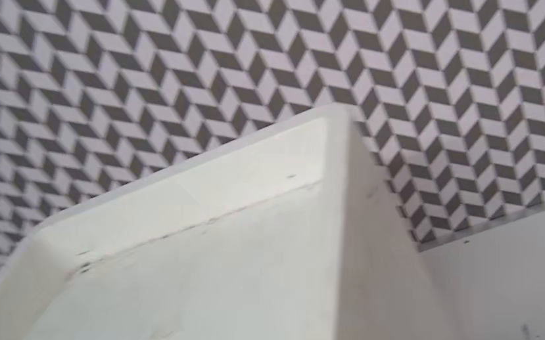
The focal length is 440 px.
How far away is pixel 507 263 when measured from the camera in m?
0.445

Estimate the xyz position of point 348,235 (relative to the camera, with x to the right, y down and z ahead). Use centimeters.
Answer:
(3.5, 2.8, 19.3)

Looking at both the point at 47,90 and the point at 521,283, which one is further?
the point at 47,90

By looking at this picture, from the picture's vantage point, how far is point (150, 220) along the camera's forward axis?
34.7cm

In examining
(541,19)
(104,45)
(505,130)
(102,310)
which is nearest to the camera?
(102,310)

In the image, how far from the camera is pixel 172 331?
9.63 inches

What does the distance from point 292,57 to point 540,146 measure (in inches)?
12.01

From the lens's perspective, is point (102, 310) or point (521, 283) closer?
point (102, 310)

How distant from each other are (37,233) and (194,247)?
14.3cm

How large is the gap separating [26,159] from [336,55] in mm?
415

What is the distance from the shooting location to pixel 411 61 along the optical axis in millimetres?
470

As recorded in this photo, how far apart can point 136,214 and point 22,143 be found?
13.73 inches

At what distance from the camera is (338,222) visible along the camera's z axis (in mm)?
195

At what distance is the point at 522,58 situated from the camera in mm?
435

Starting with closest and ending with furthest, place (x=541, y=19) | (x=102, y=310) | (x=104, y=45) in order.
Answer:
1. (x=102, y=310)
2. (x=541, y=19)
3. (x=104, y=45)

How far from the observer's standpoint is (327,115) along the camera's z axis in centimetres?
26.5

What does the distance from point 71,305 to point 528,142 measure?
18.70 inches

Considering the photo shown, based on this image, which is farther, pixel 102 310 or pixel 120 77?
pixel 120 77

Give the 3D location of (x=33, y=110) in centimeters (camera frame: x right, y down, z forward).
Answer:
(-26.6, -5.9, 60.4)

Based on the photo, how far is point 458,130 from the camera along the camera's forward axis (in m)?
0.490

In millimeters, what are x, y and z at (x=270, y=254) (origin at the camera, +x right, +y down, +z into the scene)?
(1, 46, 256)

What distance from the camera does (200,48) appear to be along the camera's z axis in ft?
1.708

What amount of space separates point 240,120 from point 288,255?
0.324 metres
